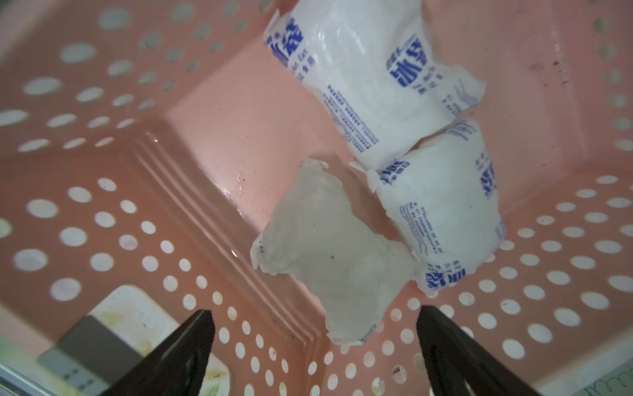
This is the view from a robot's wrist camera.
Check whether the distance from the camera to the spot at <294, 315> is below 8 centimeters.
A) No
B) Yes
A) No
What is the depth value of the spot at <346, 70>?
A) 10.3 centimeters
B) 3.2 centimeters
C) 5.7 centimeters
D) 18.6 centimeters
A) 10.3 centimeters
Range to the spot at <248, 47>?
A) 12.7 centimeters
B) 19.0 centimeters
A) 12.7 centimeters
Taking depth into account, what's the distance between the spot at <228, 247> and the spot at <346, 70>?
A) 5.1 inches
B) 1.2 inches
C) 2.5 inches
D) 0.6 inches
A) 5.1 inches
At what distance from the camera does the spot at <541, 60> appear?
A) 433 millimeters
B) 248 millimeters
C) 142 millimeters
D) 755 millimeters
C) 142 millimeters
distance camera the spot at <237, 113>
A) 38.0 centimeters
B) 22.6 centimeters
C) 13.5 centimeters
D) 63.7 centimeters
C) 13.5 centimeters
